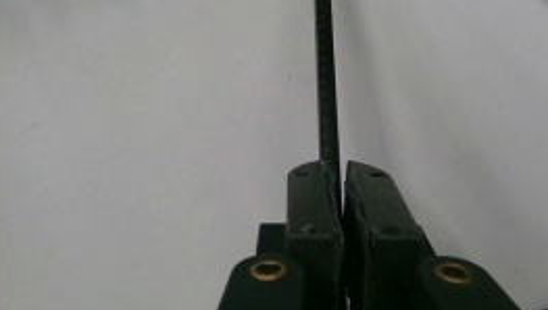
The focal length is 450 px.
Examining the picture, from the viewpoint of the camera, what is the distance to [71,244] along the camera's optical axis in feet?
0.53

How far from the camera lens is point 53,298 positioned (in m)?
0.15

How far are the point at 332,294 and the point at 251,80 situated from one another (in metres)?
0.12

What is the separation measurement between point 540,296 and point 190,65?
15.1 centimetres

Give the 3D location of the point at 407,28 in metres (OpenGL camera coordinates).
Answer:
(0.054, 0.051, -0.181)

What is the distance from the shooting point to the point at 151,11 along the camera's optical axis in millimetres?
210

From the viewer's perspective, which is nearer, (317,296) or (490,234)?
(317,296)

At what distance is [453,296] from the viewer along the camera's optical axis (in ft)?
0.20

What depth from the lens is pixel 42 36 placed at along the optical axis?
21.5 centimetres

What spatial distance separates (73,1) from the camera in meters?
0.22

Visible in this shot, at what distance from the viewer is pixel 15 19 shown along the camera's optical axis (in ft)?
0.73

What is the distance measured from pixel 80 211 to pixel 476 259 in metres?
0.14

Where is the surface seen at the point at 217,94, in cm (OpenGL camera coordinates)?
(-2.2, 2.4, -18.2)

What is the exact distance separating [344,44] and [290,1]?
0.04 metres

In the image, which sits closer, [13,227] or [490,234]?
[490,234]

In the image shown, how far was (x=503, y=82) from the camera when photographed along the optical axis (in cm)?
16.2

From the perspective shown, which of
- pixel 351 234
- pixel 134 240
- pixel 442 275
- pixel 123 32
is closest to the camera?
pixel 442 275

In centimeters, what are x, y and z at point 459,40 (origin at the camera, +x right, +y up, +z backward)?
(7.2, 4.4, -17.3)

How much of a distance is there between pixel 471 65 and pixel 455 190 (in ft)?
0.17

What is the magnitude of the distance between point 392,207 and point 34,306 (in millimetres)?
132

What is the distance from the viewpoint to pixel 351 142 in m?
0.16

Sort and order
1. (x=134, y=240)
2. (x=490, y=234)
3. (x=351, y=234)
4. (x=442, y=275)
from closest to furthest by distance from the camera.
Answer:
(x=442, y=275)
(x=351, y=234)
(x=490, y=234)
(x=134, y=240)

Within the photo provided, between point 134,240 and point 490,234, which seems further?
point 134,240
